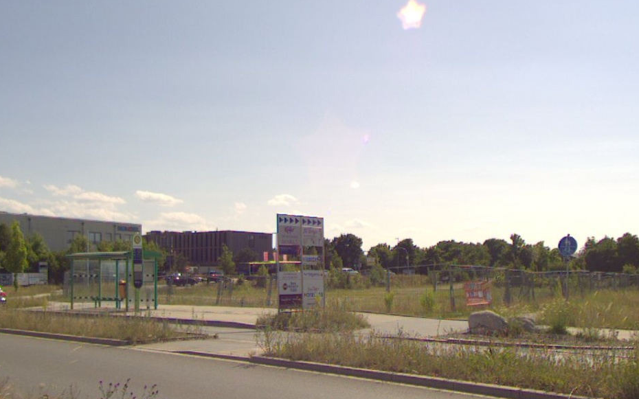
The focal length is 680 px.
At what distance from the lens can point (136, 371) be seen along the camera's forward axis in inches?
398

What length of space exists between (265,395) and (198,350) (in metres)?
4.48

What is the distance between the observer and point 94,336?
48.6 ft

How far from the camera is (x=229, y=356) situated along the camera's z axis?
11538 mm

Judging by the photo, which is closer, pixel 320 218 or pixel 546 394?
pixel 546 394

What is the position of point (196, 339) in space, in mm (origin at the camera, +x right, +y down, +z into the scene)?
(-2667, 2882, 14238)

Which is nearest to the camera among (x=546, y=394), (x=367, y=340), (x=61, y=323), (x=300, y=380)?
(x=546, y=394)

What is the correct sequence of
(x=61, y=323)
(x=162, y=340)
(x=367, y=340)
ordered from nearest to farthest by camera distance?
(x=367, y=340), (x=162, y=340), (x=61, y=323)

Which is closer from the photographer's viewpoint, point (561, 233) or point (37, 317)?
point (37, 317)

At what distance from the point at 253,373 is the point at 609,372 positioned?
15.7 ft

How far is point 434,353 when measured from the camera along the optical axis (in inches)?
394

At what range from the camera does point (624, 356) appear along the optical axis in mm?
7900

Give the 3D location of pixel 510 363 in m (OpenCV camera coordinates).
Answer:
(2.67, 2.22, 9.46)

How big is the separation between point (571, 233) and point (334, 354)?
524 inches

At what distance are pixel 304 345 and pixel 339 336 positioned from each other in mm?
608

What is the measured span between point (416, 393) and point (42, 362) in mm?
6730

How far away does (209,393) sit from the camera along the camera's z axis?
837 centimetres

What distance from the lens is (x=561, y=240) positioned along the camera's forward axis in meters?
21.8

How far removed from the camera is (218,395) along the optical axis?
8.34 metres

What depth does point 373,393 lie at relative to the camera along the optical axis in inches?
324

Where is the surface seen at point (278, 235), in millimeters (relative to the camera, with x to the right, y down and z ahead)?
(-1321, 1127, 21587)

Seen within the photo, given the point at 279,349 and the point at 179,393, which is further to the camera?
the point at 279,349

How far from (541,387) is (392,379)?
1.96 meters
